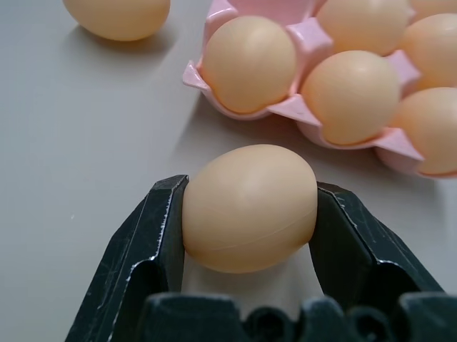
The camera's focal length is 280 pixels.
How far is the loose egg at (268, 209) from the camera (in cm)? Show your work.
Real size ≈ 3.9 cm
Edges: (183, 209), (316, 209)
Size in pixels = 316 - 183 = 133 px
Distance = focal length × real size / size in pixels = 280 × 3.9 / 133 = 8.2 cm
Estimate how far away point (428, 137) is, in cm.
11.1
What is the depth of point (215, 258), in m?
0.078
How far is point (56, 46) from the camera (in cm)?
13.6
